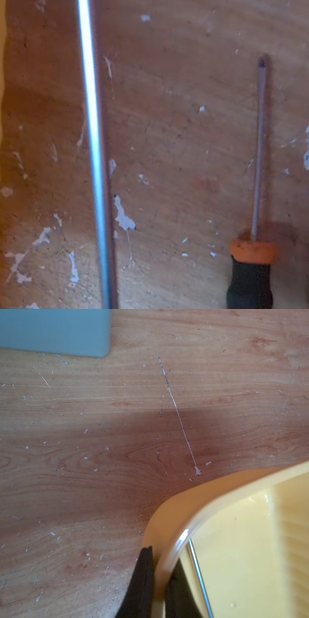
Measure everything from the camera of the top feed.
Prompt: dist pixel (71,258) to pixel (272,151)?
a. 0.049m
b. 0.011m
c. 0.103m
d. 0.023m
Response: c.

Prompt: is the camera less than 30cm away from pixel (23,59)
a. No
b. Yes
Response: b.

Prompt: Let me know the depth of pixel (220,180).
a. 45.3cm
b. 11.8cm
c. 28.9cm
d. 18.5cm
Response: d.

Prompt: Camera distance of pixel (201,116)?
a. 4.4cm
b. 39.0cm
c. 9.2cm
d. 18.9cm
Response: d.

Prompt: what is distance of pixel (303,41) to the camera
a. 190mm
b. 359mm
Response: a.

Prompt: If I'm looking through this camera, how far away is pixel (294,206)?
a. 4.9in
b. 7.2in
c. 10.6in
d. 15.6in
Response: b.

